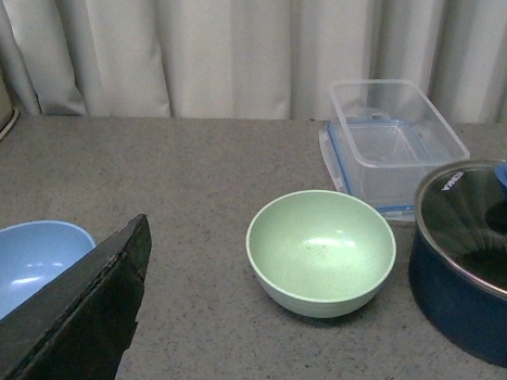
### How far must I push the gripper forward so the fingertips line up with the pot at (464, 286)?
0.146 metres

### In this picture, the pot is left of the gripper or right?
Right

### In camera terms, does the TCP go up or down to point at the pot?
Down

